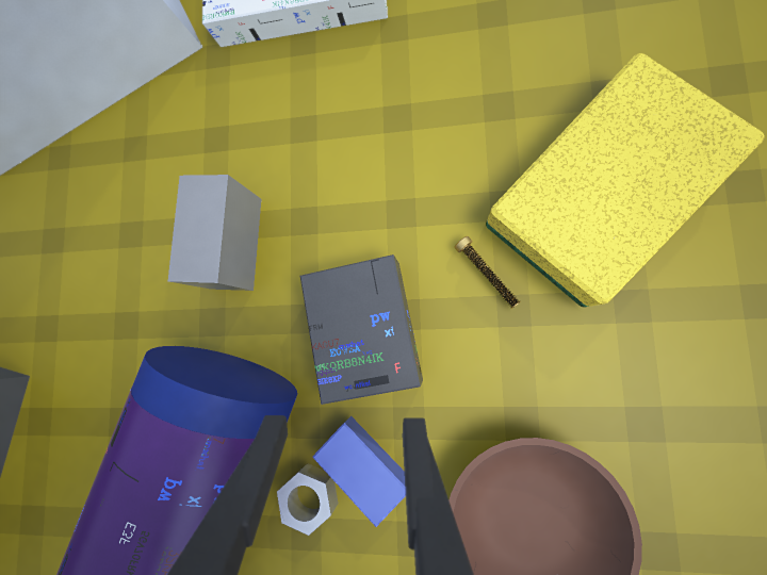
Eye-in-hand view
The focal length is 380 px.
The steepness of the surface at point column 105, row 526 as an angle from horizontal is 9 degrees.
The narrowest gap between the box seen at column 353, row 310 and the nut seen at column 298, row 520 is 3.8 cm.
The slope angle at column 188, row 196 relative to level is 0 degrees.
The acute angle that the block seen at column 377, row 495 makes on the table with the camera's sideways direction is 43 degrees.
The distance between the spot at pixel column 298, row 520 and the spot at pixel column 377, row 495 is 4.3 cm.
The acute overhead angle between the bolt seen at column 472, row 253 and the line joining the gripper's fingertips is 51 degrees.
